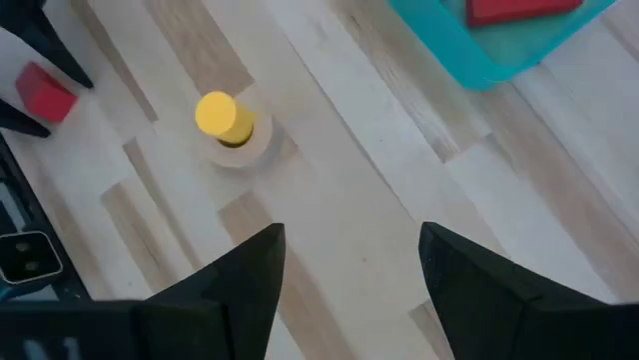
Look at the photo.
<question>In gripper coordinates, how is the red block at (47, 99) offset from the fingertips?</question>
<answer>You'd move 266mm left, 23mm up and 203mm forward.</answer>
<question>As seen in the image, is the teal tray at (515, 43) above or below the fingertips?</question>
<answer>In the image, the teal tray at (515, 43) is above the fingertips.</answer>
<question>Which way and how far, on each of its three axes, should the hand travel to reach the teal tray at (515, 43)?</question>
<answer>136mm right, 69mm up and 172mm forward.</answer>
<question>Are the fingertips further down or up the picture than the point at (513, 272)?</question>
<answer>In the picture, the fingertips appear further up.</answer>
